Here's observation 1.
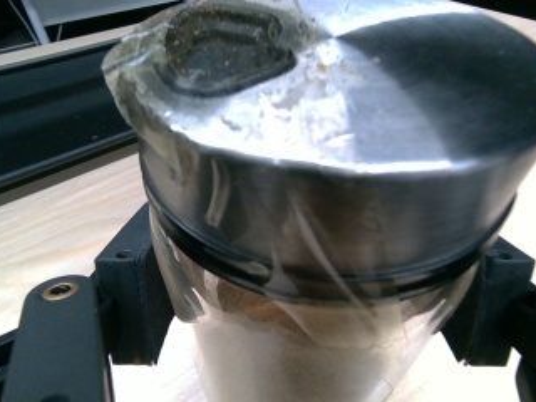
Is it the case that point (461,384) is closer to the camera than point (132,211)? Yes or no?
Yes
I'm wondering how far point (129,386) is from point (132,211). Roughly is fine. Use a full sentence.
The straight-line distance between point (132,211) and point (129,386) is 10 cm.
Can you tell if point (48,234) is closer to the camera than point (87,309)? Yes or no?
No
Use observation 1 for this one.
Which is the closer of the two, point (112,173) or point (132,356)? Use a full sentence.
Of point (112,173) and point (132,356), nearest the camera position is point (132,356).
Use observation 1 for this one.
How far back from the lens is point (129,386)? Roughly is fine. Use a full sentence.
Looking through the camera, point (129,386) is about 14 cm away.
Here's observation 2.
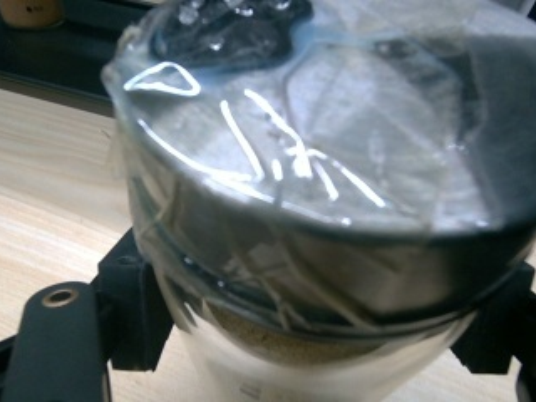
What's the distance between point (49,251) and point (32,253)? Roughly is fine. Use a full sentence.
A string stretched from point (49,251) to point (32,253) would measure 1 cm.
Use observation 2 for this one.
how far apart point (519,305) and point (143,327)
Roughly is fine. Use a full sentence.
Measured in 3D, the distance from point (519,305) to point (143,327) is 8 cm.
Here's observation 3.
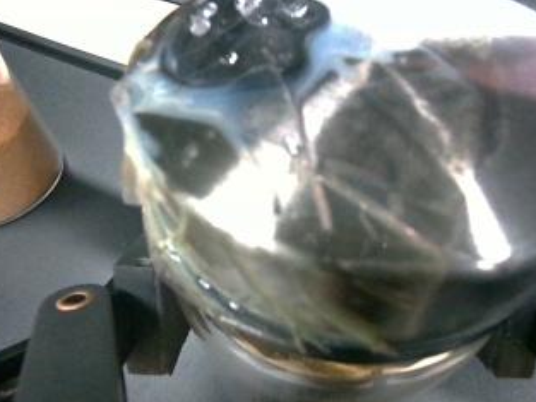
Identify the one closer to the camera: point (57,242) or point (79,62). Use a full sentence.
Weighing point (57,242) against point (79,62) for camera distance, the nearer is point (57,242).
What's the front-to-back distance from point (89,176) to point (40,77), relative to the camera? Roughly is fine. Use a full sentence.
Along the viewing axis, point (40,77) lies beyond point (89,176) by 6 cm.
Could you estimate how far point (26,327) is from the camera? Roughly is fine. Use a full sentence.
The estimated depth of point (26,327) from the camera is 17 cm.
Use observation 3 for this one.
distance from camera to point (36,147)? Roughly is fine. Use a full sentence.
From the lens, point (36,147) is about 19 cm away.
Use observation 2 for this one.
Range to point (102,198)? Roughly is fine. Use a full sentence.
Looking through the camera, point (102,198) is about 24 cm away.
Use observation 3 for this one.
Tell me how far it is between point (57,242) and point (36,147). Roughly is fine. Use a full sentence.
As the crow flies, point (57,242) to point (36,147) is 5 cm.
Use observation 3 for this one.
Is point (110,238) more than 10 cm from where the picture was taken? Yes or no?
Yes
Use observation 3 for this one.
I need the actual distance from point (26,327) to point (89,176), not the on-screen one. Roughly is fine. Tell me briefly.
Straight-line distance, point (26,327) to point (89,176): 8 cm.
